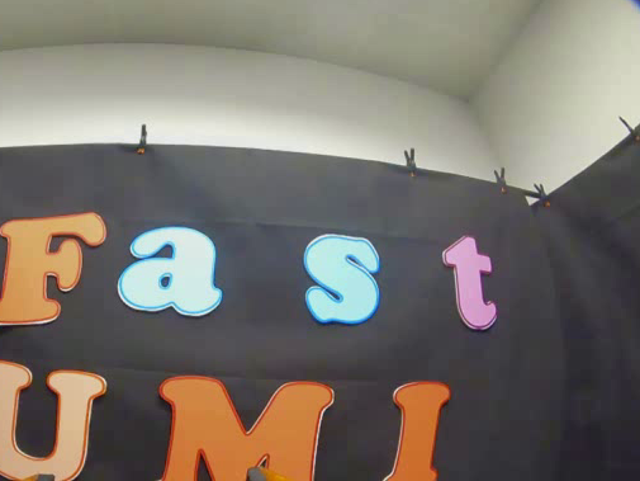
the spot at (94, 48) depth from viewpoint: 183.4 cm
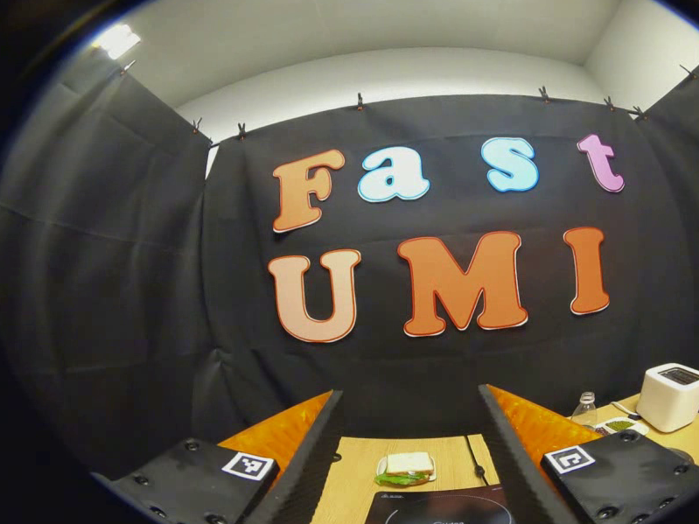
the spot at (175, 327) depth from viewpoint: 66.0 cm
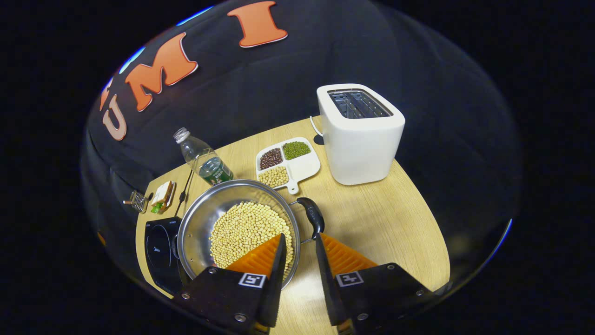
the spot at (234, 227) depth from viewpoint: 27.8 cm
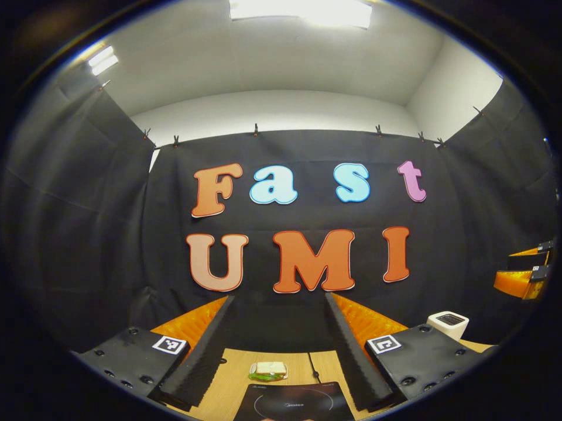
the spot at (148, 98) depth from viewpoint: 163.6 cm
